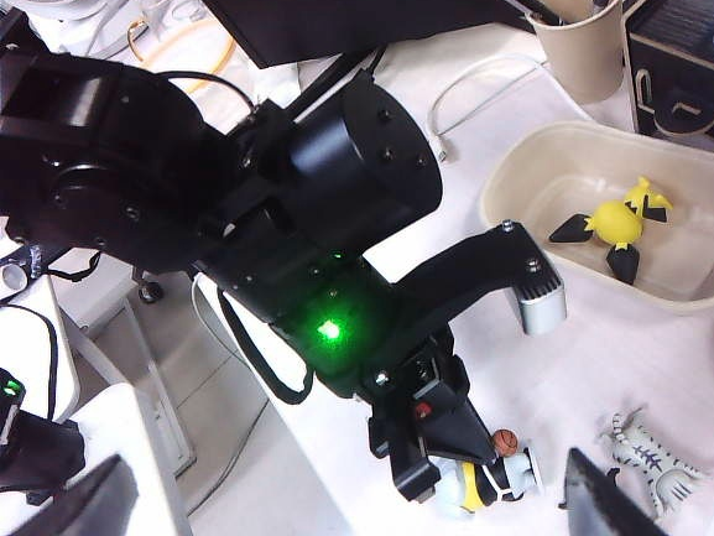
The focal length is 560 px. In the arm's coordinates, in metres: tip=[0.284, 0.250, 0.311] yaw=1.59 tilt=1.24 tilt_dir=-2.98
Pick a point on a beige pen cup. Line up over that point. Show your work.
Beige pen cup: pixel (584, 52)
Going straight down, the gripper lands: below the image
Error right in the image ≈ 0.070 m
Error up in the image ≈ 0.359 m
Image right, in the arm's axes = (cos(yaw), sin(yaw)) = (cos(1.59), sin(1.59)) = (-0.019, 1.000)
Image up, in the arm's axes = (-sin(yaw), cos(yaw)) = (-1.000, -0.019)
Move = error right × image right + error up × image up = 0.070 × (-0.019, 1.000) + 0.359 × (-1.000, -0.019) = (-0.360, 0.063) m
Goal = tip + move = (0.284, 0.250) + (-0.360, 0.063) = (-0.076, 0.313) m
Distance to move = √((-0.360)² + 0.063²) = 0.365 m
Lined up to begin with (within 0.02 m)? 0.365 ≥ 0.02, so no
